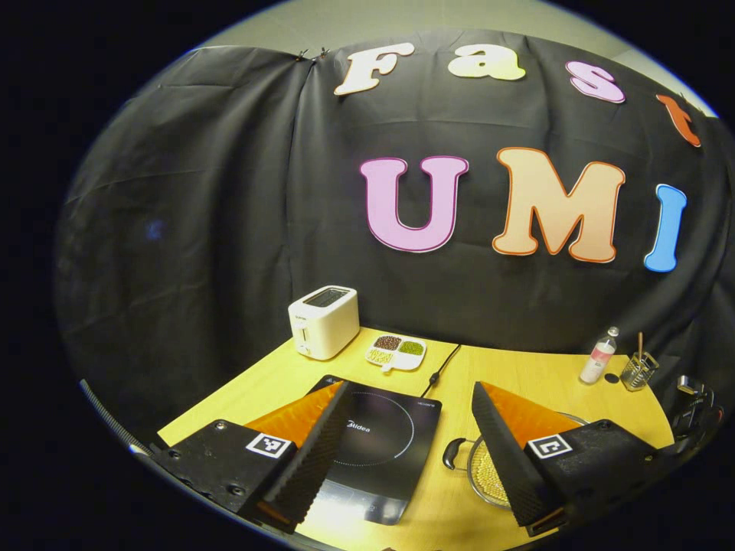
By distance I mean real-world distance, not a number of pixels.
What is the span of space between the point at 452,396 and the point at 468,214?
0.493 meters

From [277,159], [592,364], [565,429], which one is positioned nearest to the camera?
[565,429]

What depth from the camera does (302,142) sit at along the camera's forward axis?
704 millimetres

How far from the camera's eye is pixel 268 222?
0.772 meters

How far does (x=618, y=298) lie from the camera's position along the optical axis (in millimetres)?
399

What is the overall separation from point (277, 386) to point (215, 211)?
592 mm

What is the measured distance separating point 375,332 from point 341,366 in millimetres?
196

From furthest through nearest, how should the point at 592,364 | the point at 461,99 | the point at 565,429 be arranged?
the point at 461,99 → the point at 592,364 → the point at 565,429

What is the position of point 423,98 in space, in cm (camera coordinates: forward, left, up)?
(48.2, -11.7, 54.6)

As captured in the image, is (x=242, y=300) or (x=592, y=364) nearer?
(x=592, y=364)

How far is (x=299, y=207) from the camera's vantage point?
772 millimetres

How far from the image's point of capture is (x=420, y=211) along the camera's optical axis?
1.980 feet

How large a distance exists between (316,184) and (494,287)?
637 millimetres

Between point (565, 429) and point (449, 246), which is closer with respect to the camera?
point (565, 429)

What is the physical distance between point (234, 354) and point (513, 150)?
108.7cm

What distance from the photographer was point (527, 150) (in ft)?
1.331

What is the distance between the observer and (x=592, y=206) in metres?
0.370

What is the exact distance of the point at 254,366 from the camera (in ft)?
1.894

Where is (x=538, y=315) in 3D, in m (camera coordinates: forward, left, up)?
(0.536, -0.458, -0.125)

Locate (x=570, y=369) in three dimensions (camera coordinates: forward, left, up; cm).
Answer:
(45.9, -55.1, -30.4)

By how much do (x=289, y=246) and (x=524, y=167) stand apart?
0.757 metres

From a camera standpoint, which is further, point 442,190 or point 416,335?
point 416,335

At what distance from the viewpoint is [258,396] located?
1.530 ft
